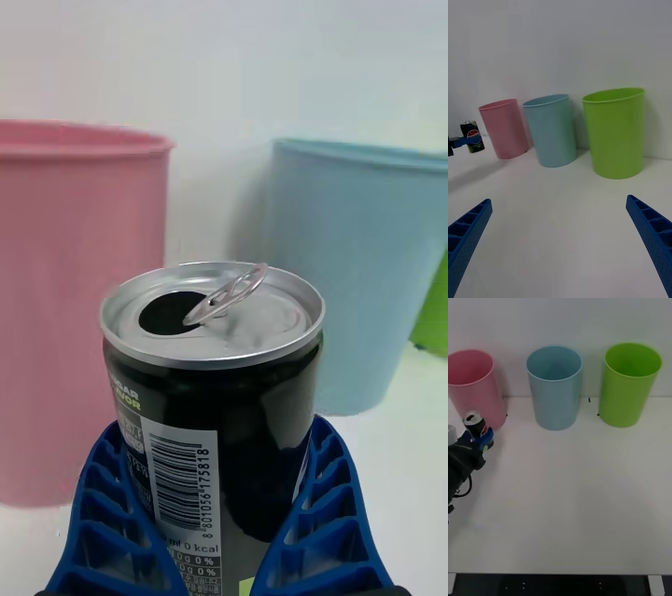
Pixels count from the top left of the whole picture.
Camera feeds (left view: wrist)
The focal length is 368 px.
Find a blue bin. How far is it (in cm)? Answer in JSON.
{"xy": [364, 271], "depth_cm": 26.7}
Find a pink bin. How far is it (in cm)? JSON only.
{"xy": [76, 307], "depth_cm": 17.9}
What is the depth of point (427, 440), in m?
0.318
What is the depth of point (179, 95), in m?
0.319
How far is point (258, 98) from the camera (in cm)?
34.1
